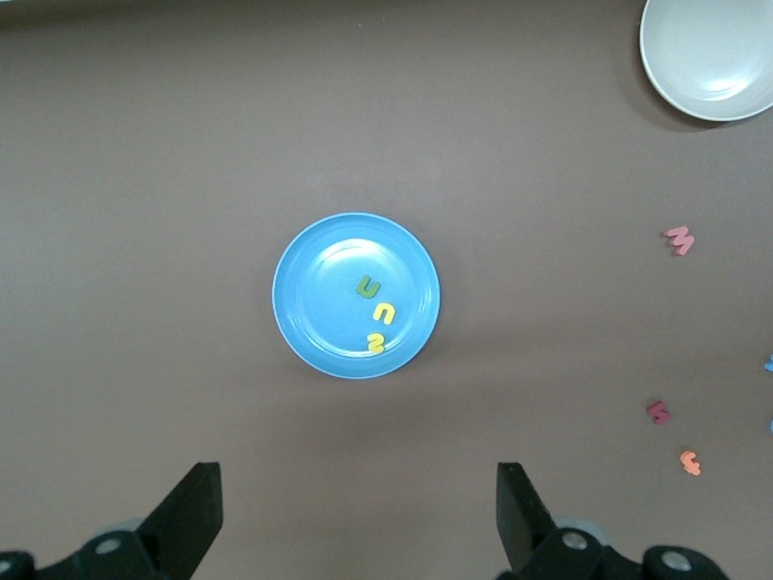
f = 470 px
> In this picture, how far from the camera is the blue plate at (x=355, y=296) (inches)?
22.5in
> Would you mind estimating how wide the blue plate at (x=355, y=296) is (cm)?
19.6cm
